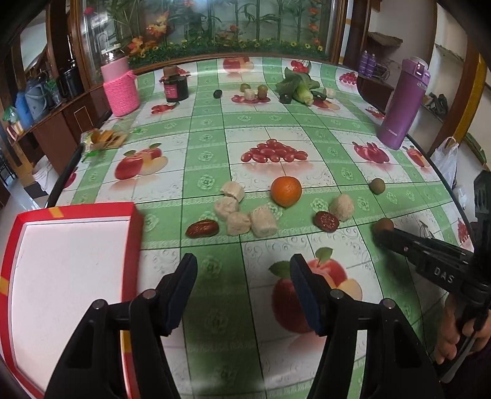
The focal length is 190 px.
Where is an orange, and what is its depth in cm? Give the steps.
Location: (285, 187)
Edge pixels: (270, 191), (301, 191)
Apparent size = 301 - 270 = 31 px
Actual size: about 3.2 cm
Distance = focal length * actual size / apparent size = 190 * 3.2 / 31 = 19.6 cm
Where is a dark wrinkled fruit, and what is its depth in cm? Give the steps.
Location: (207, 227)
Edge pixels: (186, 229), (218, 227)
Apparent size = sqrt((218 - 186)^2 + (229 - 227)^2) = 32 px
Actual size: about 3.1 cm
Distance = focal length * actual size / apparent size = 190 * 3.1 / 32 = 18.4 cm
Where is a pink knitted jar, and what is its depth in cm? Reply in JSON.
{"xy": [121, 93], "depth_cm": 30.6}
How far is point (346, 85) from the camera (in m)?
0.480
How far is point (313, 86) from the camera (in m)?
0.384
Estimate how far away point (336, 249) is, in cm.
17.2
